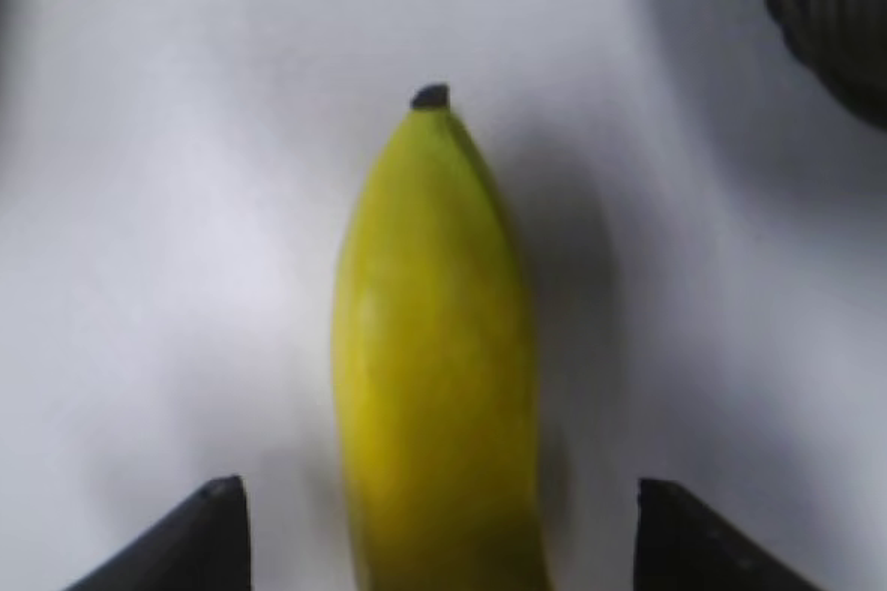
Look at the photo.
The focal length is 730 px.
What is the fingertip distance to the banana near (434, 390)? I estimate 0.027 metres.
